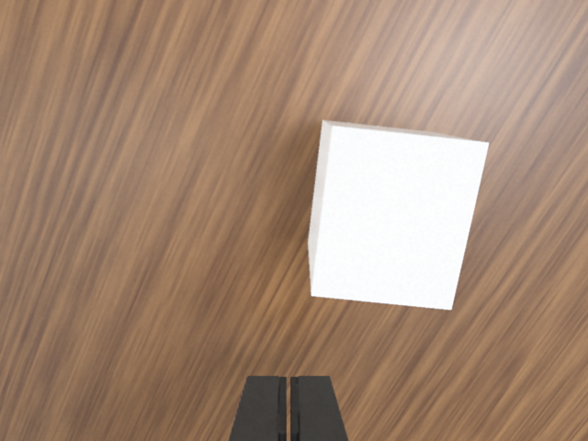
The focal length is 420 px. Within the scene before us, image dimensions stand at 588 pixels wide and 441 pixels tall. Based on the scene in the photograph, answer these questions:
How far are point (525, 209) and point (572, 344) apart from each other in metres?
0.045

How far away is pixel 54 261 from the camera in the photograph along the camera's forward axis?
0.390 ft

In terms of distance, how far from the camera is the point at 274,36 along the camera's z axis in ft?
0.336

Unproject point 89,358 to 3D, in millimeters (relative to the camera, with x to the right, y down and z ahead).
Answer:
(-62, 42, 127)

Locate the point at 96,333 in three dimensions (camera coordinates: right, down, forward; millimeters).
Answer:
(-59, 34, 125)

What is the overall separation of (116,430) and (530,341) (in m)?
0.131

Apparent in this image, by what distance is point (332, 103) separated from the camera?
106 mm

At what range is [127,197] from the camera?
0.114 m

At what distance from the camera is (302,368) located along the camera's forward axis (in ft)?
0.417

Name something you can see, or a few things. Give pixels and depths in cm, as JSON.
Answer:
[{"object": "block", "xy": [391, 213], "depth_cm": 7.9}]

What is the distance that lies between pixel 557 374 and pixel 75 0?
0.167m

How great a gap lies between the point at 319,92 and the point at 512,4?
5.0 centimetres

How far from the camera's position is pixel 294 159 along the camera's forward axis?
0.110m

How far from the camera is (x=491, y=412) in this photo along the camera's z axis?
13.0 cm

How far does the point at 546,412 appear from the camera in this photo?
0.130 m

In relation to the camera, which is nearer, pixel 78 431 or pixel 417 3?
pixel 417 3

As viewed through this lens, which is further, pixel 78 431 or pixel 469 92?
pixel 78 431

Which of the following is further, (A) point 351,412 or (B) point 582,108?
(A) point 351,412
